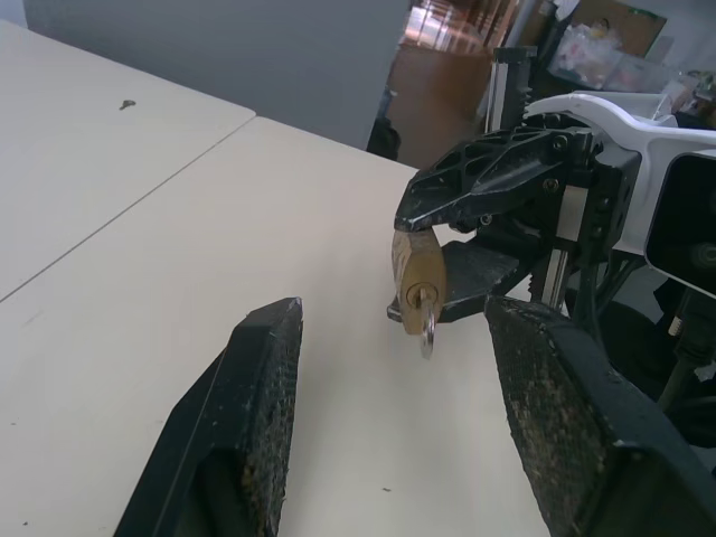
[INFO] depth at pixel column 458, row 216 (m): 0.122
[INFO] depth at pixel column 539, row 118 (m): 0.156
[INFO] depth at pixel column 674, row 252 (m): 0.152
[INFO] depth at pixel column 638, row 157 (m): 0.159
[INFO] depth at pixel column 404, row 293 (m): 0.119
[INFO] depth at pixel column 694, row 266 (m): 0.149
